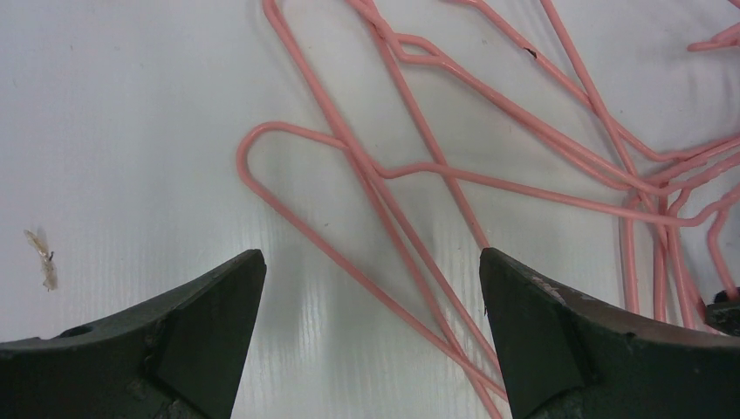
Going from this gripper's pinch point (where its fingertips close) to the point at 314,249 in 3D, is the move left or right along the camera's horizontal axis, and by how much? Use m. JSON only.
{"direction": "left", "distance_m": 0.028}

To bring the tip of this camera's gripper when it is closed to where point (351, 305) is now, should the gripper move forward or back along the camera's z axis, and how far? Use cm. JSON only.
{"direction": "forward", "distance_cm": 3.7}

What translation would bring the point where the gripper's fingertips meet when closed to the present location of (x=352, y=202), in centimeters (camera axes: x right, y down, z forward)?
(-1.0, -2.3, 4.1)

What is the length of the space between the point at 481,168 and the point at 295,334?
0.412ft

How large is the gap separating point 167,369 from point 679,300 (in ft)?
0.771

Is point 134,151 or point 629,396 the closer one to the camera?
point 629,396

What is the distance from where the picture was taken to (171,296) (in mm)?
96

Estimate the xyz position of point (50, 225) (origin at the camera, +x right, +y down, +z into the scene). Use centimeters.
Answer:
(-15.8, 0.7, 18.1)

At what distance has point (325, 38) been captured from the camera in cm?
19.5

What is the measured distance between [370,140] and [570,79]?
0.113 meters

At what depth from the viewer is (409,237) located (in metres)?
0.190

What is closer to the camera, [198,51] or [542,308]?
[542,308]

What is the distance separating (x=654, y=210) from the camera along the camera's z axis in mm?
198

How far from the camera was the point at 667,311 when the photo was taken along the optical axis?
0.640ft

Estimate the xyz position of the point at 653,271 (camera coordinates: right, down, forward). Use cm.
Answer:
(14.6, 3.2, 19.6)

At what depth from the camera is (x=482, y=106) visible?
0.647 ft

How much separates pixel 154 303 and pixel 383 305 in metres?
0.114

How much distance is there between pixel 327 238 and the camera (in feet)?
0.616

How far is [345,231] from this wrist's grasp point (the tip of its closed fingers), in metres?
0.042

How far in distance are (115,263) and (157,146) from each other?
0.198 ft

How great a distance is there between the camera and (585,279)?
0.194m

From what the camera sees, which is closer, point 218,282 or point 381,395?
point 218,282

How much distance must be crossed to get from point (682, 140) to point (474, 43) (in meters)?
0.125

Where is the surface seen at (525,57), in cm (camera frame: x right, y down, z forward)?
(8.0, -8.2, 20.1)

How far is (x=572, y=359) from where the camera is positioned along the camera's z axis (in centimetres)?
8.1

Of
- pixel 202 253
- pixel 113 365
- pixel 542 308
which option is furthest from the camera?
pixel 202 253

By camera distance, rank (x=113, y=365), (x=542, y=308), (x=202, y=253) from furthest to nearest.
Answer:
(x=202, y=253)
(x=542, y=308)
(x=113, y=365)
